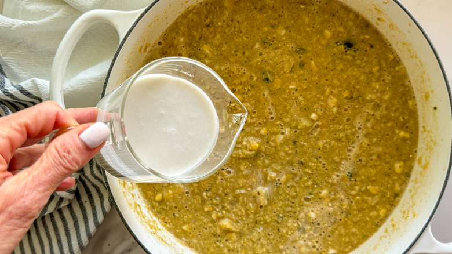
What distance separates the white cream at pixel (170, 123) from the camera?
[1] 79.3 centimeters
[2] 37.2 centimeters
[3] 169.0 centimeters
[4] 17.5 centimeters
[2]

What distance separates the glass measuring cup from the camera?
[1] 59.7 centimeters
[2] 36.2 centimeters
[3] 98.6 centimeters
[2]

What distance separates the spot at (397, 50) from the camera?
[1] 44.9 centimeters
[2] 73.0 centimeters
[1]

